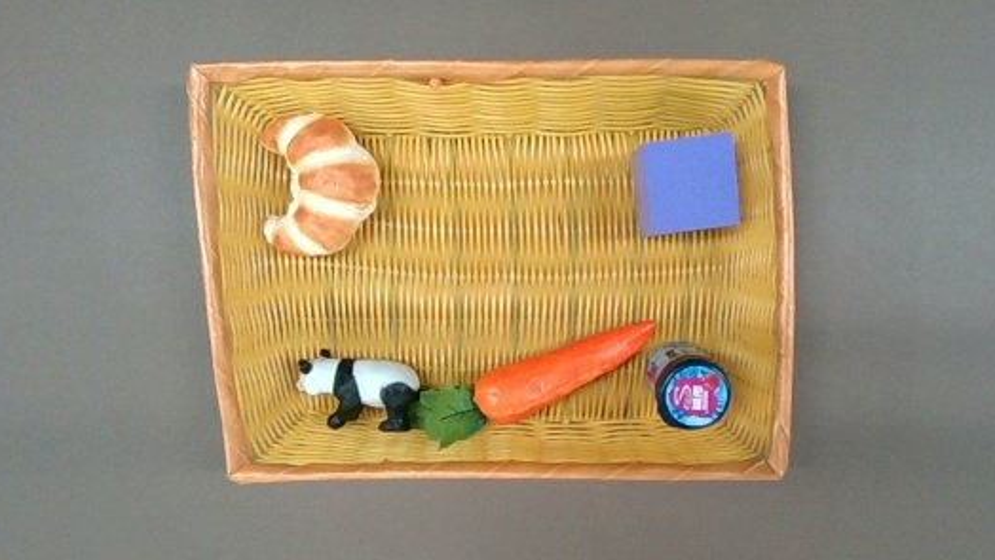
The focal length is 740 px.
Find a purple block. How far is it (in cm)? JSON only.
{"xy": [684, 177], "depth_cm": 48.2}
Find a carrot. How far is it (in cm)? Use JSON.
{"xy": [511, 392], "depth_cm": 52.9}
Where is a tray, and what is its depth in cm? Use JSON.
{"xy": [500, 253], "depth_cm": 55.1}
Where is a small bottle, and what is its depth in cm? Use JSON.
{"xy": [690, 382], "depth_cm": 47.8}
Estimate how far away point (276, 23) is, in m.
0.53
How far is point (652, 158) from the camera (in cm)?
48.1
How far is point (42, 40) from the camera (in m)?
0.53
